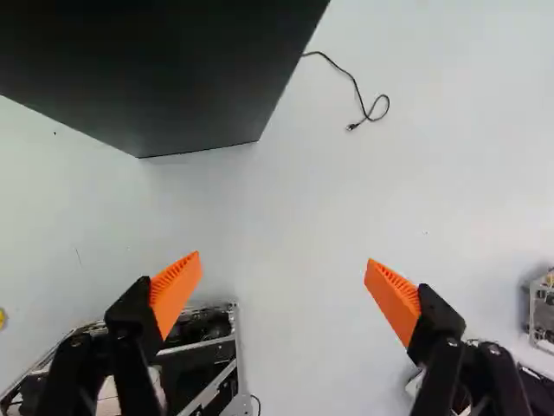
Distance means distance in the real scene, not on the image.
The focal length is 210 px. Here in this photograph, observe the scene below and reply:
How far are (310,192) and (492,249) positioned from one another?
4.474 feet

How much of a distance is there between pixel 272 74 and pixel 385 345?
54.90 inches

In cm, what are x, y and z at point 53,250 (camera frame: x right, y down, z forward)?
(-81.2, 11.2, 70.3)

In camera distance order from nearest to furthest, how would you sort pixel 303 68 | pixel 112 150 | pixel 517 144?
pixel 112 150
pixel 303 68
pixel 517 144

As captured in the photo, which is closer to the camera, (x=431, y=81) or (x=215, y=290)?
(x=215, y=290)

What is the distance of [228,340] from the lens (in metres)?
0.62

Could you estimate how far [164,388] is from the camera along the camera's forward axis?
523 millimetres

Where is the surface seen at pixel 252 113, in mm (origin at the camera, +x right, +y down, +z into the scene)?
(-90, -288, 563)

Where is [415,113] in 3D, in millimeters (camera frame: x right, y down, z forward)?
(693, -555, 1086)

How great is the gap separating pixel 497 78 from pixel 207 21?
6.019ft

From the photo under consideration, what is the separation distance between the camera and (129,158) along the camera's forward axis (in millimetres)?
743

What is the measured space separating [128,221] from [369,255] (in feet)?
3.56

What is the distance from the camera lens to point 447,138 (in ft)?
3.80

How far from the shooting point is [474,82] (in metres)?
1.18

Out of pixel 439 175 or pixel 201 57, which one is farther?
pixel 439 175

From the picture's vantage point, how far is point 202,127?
1.931ft

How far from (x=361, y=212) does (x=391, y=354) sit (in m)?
0.85

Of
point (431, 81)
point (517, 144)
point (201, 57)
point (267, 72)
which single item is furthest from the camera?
point (517, 144)

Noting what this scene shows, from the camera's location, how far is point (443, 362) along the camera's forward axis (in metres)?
0.09

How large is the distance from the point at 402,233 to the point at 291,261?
650 millimetres

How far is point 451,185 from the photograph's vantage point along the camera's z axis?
1.20m

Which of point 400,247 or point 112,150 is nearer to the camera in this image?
point 112,150

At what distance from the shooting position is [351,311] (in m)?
1.08
